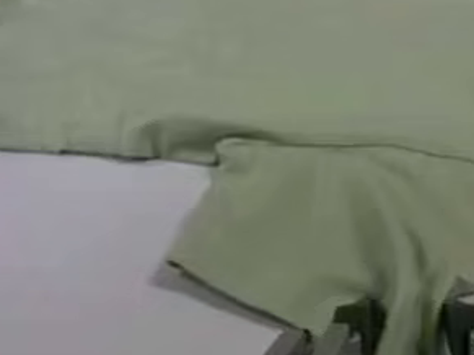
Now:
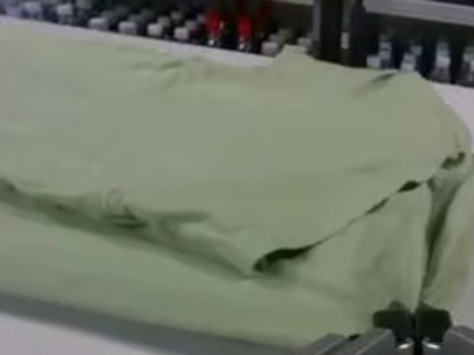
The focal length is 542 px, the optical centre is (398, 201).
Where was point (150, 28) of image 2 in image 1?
out of view
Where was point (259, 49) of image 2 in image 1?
out of view
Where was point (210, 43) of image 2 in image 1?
out of view
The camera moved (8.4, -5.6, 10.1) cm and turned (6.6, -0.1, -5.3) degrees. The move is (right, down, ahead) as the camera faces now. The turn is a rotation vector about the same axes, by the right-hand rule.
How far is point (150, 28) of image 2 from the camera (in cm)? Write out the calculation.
In image 1: out of view, so can't triangulate
Depth by eye: about 129.4 cm
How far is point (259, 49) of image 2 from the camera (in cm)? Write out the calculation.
In image 1: out of view, so can't triangulate
Depth by eye: about 130.5 cm
